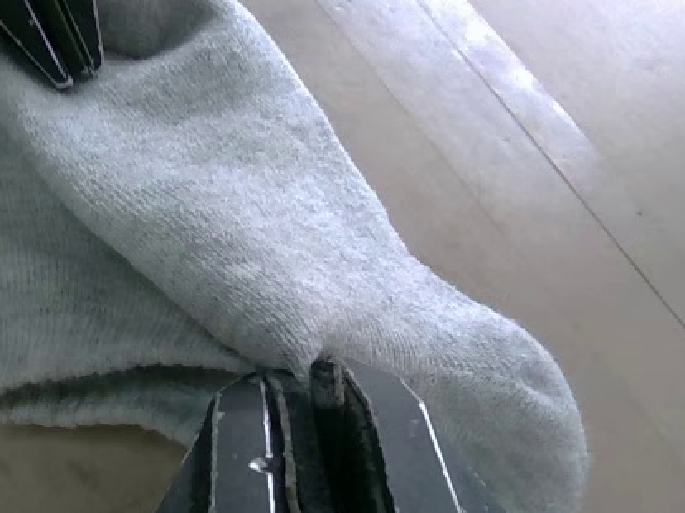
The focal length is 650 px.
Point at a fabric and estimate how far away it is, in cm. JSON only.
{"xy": [172, 227], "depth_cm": 10.4}
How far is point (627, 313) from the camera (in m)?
0.18
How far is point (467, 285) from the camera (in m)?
0.17
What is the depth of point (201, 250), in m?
0.10
